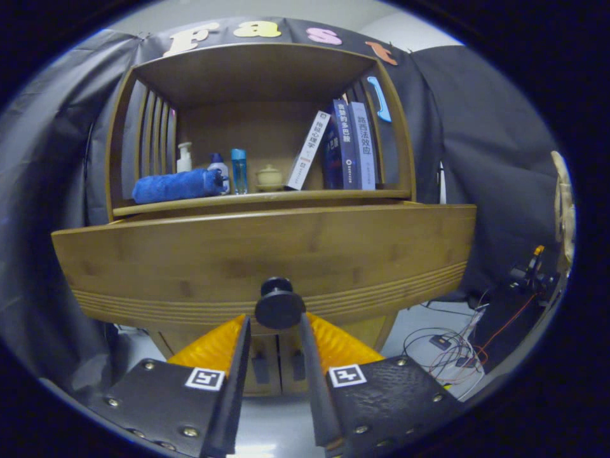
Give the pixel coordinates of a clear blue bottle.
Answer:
(238, 171)

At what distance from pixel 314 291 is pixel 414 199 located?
287 mm

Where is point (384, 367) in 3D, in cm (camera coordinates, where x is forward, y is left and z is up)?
(6.5, -3.7, -6.6)

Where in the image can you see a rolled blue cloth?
[175, 185]

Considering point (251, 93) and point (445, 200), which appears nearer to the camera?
point (251, 93)

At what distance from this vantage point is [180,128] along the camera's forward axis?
0.509 meters

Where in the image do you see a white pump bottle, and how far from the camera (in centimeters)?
(185, 157), 47.2 centimeters

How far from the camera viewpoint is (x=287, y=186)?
0.493 meters

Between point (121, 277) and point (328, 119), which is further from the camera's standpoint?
point (328, 119)

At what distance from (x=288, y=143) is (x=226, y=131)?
20.0 centimetres

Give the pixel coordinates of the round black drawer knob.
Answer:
(280, 306)

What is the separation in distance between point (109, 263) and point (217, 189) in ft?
0.843

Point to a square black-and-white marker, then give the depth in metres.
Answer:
[204,379], 0.054 metres

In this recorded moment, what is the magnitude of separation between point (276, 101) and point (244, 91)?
0.129 m

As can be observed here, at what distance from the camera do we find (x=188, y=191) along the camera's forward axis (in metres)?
0.313

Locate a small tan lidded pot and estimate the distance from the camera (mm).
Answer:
(268, 177), 513 mm

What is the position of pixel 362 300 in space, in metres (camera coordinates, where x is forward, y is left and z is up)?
(0.189, -0.059, -0.079)

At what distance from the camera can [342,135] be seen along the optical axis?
17.11 inches

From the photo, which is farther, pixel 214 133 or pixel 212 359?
pixel 214 133

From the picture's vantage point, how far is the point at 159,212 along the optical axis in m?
0.274

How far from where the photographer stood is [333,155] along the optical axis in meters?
0.492

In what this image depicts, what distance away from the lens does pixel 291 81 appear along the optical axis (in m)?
0.434

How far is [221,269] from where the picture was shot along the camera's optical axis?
0.152m
